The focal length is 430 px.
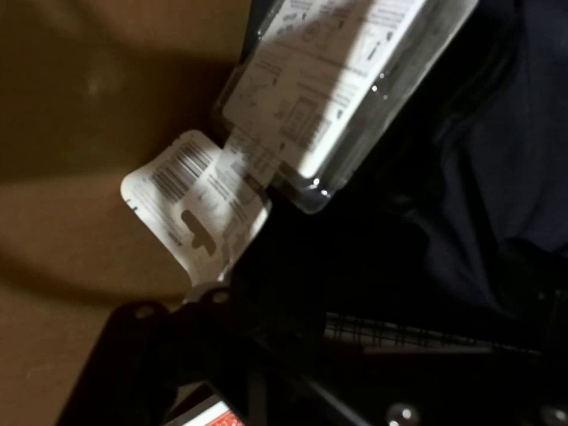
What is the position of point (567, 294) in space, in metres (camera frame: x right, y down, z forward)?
(0.082, 0.023, 0.122)

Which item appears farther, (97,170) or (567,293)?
(97,170)

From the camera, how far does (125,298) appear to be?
0.216 meters

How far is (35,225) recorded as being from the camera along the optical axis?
176mm

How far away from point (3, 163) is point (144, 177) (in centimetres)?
5.6

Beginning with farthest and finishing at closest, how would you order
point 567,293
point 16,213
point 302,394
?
1. point 16,213
2. point 567,293
3. point 302,394

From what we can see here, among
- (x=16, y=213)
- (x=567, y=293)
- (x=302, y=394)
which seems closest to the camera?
(x=302, y=394)

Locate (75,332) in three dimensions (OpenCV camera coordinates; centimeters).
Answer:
(-9.4, 5.4, 19.9)

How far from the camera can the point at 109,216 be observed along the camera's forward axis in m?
0.200

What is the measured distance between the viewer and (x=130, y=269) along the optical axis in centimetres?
21.5

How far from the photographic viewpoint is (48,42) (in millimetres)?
164

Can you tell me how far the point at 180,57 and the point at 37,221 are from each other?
0.098m

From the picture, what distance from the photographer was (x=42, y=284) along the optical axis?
0.602 feet

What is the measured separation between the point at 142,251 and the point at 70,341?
0.050 m

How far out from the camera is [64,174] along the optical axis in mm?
181

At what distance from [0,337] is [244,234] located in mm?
104

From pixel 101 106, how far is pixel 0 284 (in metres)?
0.081

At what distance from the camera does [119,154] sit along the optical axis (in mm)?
197

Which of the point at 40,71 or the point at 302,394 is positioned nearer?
the point at 302,394

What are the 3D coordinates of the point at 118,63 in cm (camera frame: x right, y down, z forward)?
(-7.1, -6.4, 18.7)

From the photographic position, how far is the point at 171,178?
0.202 m

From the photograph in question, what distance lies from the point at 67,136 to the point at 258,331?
0.427 feet
